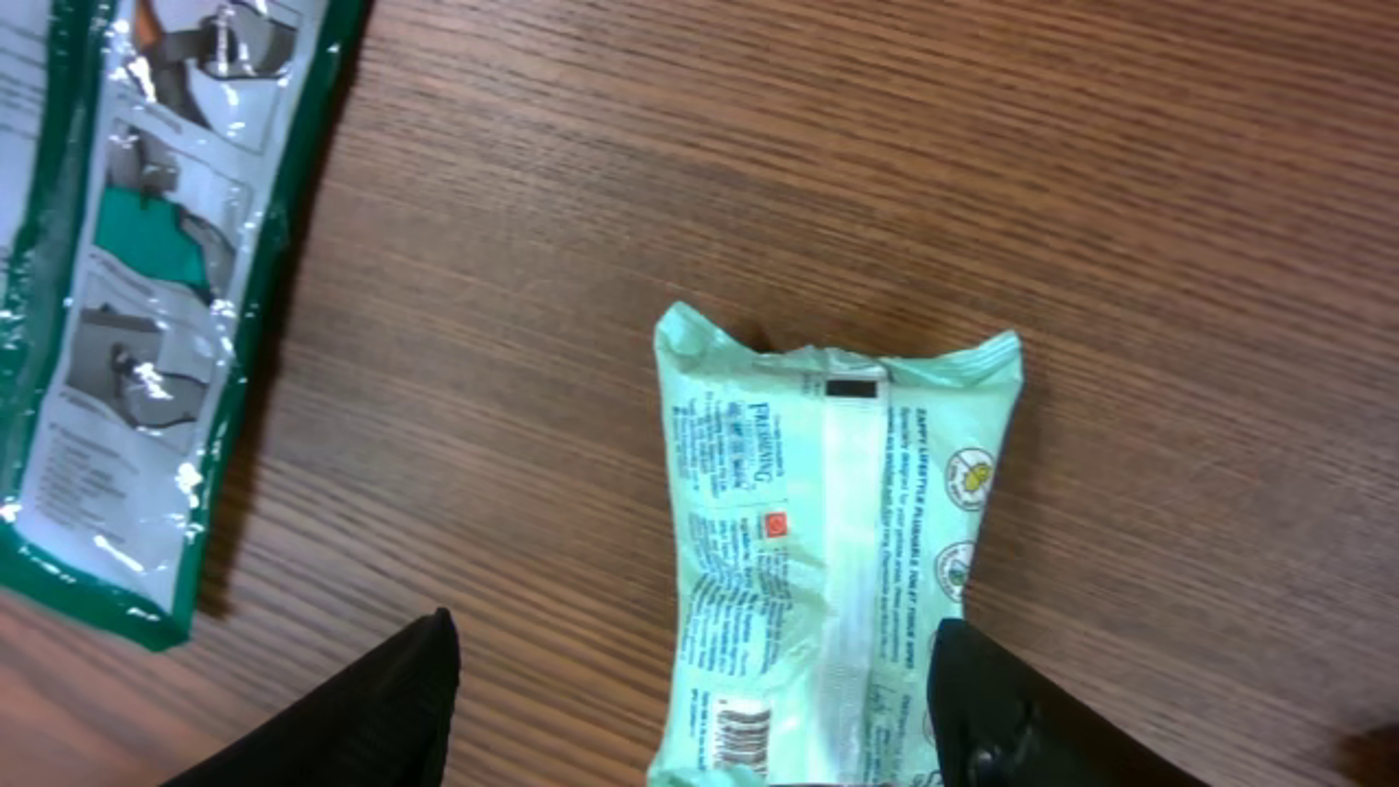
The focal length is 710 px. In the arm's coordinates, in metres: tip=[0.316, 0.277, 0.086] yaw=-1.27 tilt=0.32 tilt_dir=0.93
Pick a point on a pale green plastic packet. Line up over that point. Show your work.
Pale green plastic packet: pixel (833, 444)
Spot straight below the gripper: (746, 505)
Error right in the picture ≈ 0.018 m
Error up in the picture ≈ 0.015 m
Picture right, in the arm's axes = (cos(yaw), sin(yaw)) = (cos(-1.27), sin(-1.27)) = (0.296, -0.955)
Picture up, in the arm's axes = (-sin(yaw), cos(yaw)) = (0.955, 0.296)
Move = error right * picture right + error up * picture up = 0.018 * (0.296, -0.955) + 0.015 * (0.955, 0.296) = (0.020, -0.013) m
New position = tip + move = (0.316, 0.277) + (0.020, -0.013) = (0.336, 0.264) m
Length of the move = sqrt(0.020^2 + (-0.013)^2) = 0.024 m
Lined up before moving (within 0.02 m)? 0.024 >= 0.02, so no
